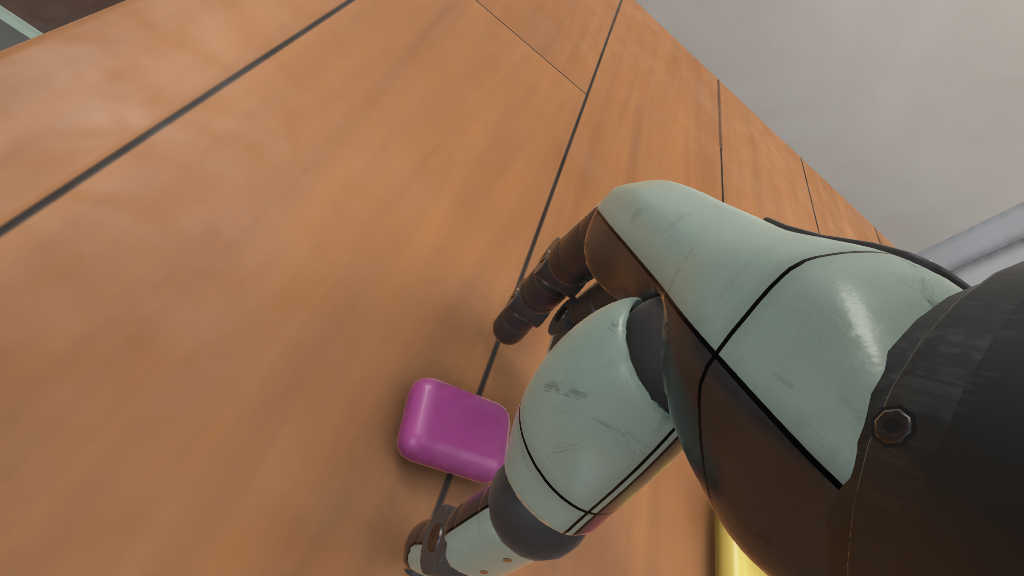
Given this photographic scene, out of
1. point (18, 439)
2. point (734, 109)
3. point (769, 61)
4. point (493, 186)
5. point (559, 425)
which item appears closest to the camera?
point (559, 425)

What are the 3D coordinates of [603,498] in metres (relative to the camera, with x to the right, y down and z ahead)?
(0.017, 0.038, 0.096)

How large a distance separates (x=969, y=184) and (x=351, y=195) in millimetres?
1655

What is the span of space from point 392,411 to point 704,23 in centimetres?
132.5

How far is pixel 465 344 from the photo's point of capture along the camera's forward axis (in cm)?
21.6

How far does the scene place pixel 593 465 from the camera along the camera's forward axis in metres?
0.092

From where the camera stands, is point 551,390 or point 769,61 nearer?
point 551,390

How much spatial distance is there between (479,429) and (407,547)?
0.046 meters

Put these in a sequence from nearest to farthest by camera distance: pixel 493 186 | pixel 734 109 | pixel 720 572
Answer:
pixel 720 572 < pixel 493 186 < pixel 734 109

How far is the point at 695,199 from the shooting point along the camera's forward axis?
0.361ft

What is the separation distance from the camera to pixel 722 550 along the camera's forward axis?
0.756 ft

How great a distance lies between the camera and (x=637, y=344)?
0.290 ft

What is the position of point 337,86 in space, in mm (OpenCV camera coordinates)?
(-83, -96, 248)

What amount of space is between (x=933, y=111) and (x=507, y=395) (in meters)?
1.486

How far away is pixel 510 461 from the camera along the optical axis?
0.106 m

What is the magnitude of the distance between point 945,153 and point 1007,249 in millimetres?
380

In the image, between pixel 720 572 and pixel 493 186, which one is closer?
pixel 720 572

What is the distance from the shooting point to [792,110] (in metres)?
1.304

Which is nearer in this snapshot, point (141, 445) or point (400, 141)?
point (141, 445)

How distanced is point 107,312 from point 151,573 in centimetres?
7.2

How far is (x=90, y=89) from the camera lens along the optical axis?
7.05 inches

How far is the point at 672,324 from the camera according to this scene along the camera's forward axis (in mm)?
80

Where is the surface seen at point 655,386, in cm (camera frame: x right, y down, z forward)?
(2.4, 1.6, 8.6)
